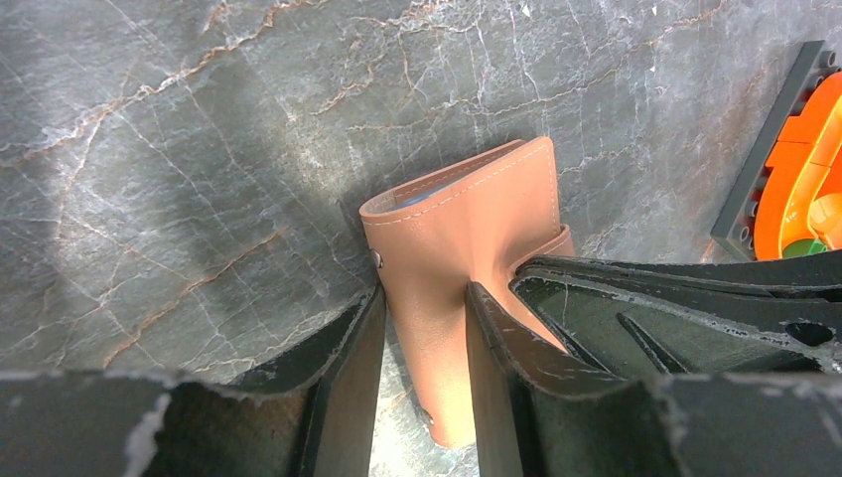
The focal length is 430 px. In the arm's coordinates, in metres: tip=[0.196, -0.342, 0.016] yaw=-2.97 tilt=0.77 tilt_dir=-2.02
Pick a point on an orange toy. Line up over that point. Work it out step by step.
Orange toy: at (799, 209)
Where the gripper would land: (422, 293)
Offset right in the image: about 0.246 m
Offset up in the image: about 0.006 m
Image right, in the arm's axes = (cos(yaw), sin(yaw)) = (cos(-2.97), sin(-2.97)) = (-0.985, -0.171)
Image up, in the arm's axes = (-sin(yaw), cos(yaw)) = (0.171, -0.985)
Move = offset right * image right + offset up * image up = 0.246 * (-0.985, -0.171) + 0.006 * (0.171, -0.985) = (-0.241, -0.048) m
Target = tip + move = (0.196, -0.342) + (-0.241, -0.048) = (-0.045, -0.390) m
Distance to move = sqrt((-0.241)^2 + (-0.048)^2) = 0.246 m
Lined up before the move (within 0.02 m)? 0.246 >= 0.02, so no
